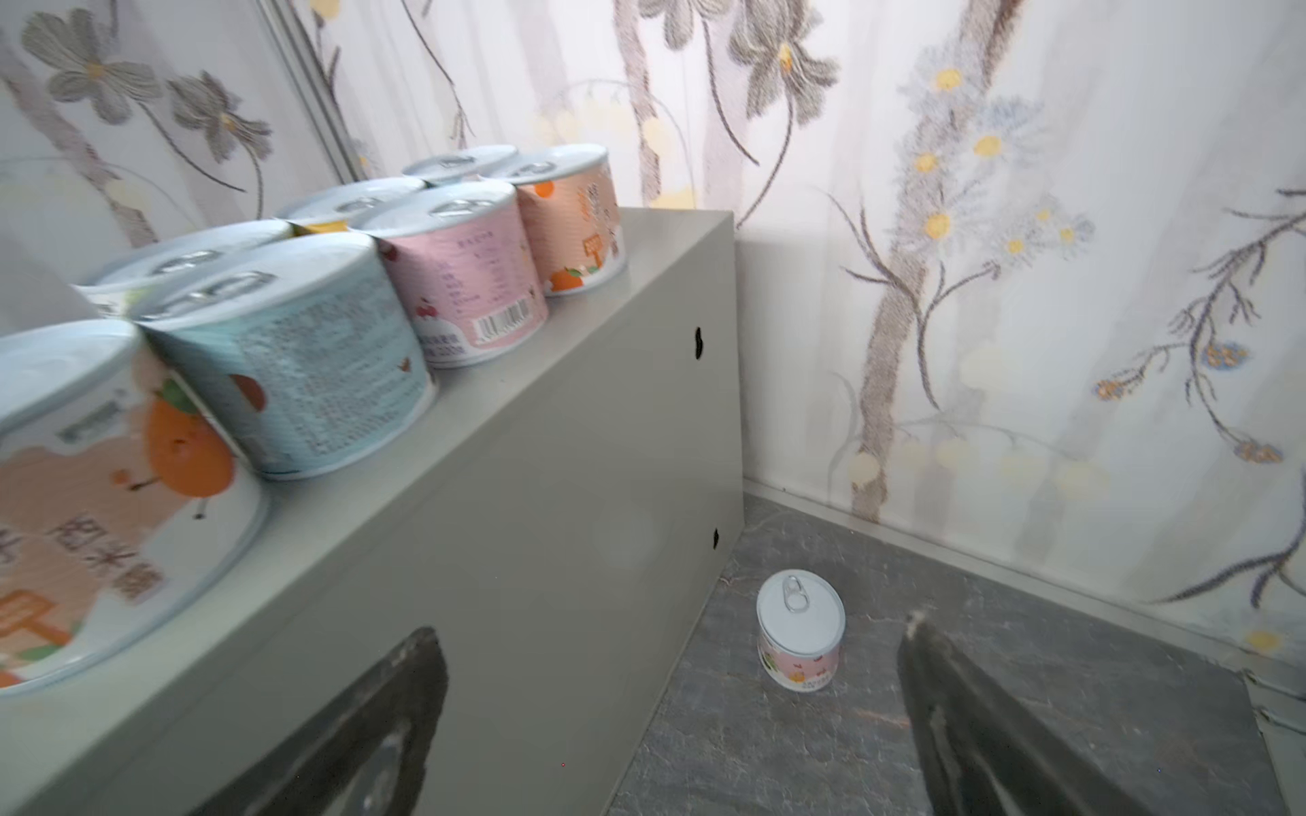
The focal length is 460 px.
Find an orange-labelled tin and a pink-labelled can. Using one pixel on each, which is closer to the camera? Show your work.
Orange-labelled tin: pixel (560, 177), depth: about 23.9 cm
Pink-labelled can: pixel (800, 607), depth: about 41.4 cm
Depths: 23.9 < 41.4
Closer to the camera: orange-labelled tin
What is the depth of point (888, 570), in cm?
49.6
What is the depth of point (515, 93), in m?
0.533
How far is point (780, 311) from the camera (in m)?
0.502
